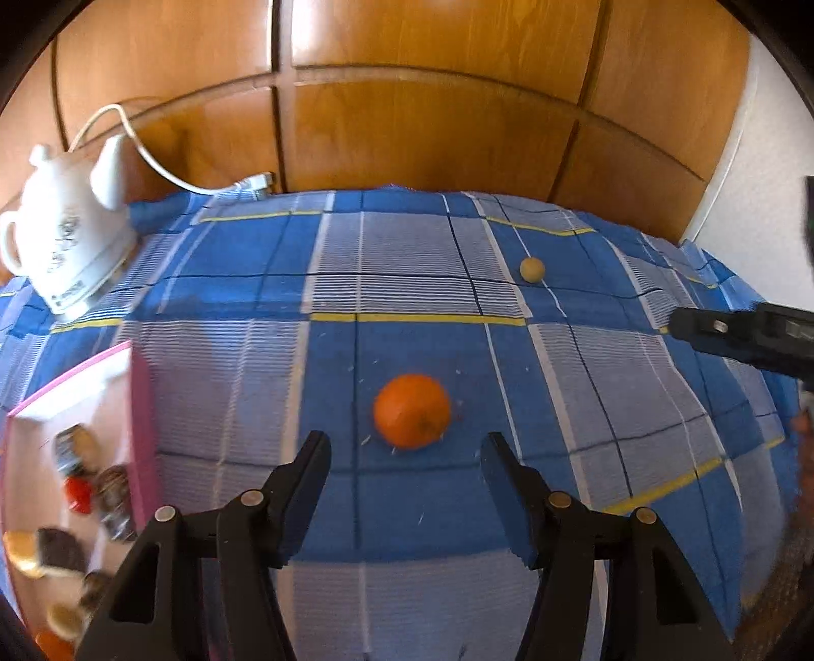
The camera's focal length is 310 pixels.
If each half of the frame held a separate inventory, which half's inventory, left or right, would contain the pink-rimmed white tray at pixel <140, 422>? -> left
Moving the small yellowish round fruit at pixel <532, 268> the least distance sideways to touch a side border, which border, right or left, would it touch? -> right
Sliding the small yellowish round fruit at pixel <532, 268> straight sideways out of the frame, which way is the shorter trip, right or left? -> right
